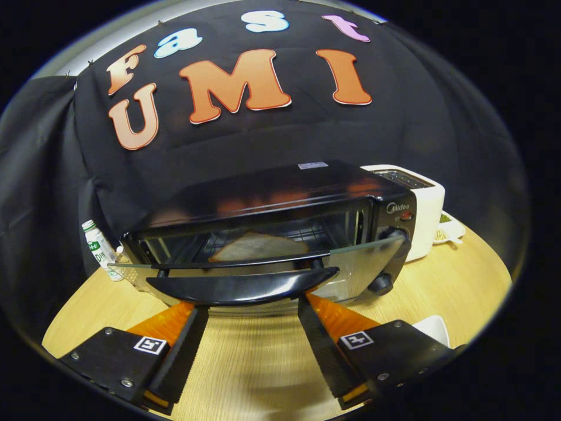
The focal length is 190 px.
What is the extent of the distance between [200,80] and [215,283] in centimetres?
69.2

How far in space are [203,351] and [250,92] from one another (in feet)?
2.362

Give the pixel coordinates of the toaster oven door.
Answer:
(245, 275)

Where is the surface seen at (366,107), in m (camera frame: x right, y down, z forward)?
(0.308, -0.396, 0.511)

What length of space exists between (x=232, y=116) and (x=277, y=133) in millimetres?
157

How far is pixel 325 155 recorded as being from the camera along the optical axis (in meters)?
0.586

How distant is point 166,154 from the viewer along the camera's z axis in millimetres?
561

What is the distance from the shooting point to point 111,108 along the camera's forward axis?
441 millimetres

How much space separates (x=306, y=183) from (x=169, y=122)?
593 millimetres

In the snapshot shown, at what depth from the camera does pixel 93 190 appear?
21.91 inches

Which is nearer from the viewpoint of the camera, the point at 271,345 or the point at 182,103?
the point at 271,345

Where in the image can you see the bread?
(257, 247)

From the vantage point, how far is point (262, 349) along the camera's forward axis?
0.593ft

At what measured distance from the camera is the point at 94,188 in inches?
22.14

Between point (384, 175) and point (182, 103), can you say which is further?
point (182, 103)

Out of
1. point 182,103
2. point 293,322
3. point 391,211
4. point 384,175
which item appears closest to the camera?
point 391,211

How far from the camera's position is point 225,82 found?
1.530 ft

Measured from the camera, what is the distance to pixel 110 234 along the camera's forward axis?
0.652m

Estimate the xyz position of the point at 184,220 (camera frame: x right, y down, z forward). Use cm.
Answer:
(-8.5, 1.0, 15.5)
